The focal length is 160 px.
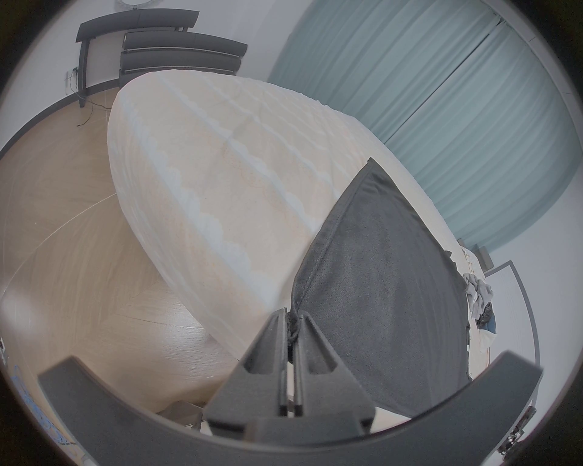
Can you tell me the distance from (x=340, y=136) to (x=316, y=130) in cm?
10.7

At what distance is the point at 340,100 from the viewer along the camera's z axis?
4.160 ft

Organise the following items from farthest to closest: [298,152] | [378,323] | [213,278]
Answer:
[298,152]
[378,323]
[213,278]

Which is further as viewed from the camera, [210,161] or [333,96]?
[333,96]

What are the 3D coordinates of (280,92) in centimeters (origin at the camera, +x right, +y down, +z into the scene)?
(-2.9, -40.6, 35.8)

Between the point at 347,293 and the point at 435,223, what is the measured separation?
0.742 metres

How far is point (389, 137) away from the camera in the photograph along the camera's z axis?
1.192m

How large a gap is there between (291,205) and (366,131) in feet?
3.666

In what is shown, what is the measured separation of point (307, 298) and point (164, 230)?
13.1cm

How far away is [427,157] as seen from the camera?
3.501ft

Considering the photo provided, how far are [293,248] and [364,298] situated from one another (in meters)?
0.086

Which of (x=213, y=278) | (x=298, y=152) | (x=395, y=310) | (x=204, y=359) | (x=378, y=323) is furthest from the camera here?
(x=204, y=359)

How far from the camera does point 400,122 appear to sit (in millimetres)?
1066

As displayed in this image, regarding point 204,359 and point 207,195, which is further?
point 204,359

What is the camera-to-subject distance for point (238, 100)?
0.690ft

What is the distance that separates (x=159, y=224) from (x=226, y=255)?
77 millimetres

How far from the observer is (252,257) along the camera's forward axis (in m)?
0.108

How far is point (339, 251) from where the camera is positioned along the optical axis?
0.148 metres

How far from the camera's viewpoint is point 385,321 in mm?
135

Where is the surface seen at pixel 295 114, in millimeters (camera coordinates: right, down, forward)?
(11, -268, 301)

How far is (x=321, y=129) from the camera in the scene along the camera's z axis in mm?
322

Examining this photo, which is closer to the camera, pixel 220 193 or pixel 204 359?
pixel 220 193

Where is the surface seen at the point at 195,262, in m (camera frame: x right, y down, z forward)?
(-0.072, 0.022, 0.107)
